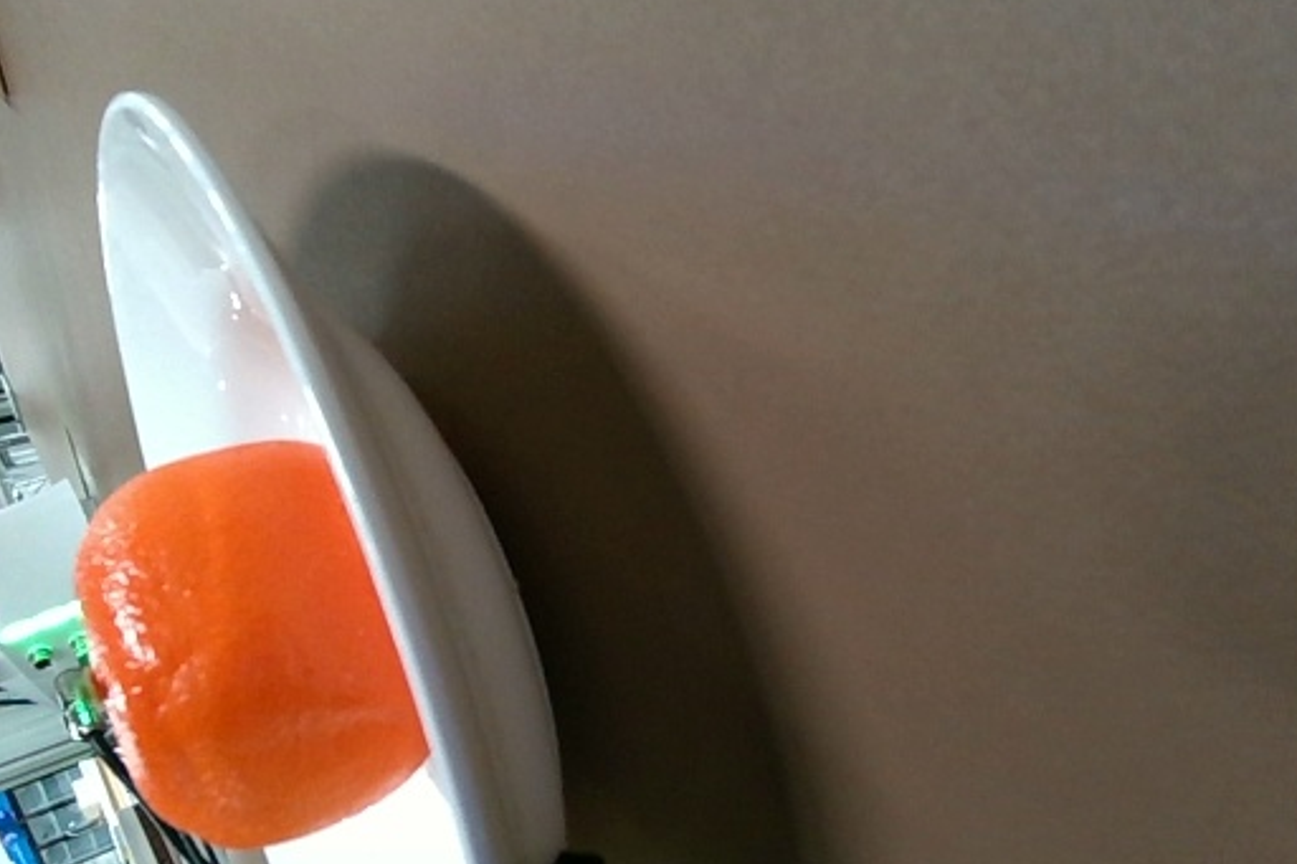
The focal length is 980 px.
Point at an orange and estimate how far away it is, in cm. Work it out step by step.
Position in the image: (246, 667)
Edges: (176, 461), (304, 833)
Span in the image = √((304 - 176)² + (833 - 461)²) = 393 px
Physical span ≈ 6.6 cm
Distance = focal length × physical span / span in the image = 980 × 6.6 / 393 = 16.5 cm
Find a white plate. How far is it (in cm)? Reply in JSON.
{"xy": [226, 366], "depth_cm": 21.4}
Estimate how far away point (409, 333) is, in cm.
17.7
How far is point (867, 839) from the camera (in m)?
0.115
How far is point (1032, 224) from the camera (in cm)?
7.6
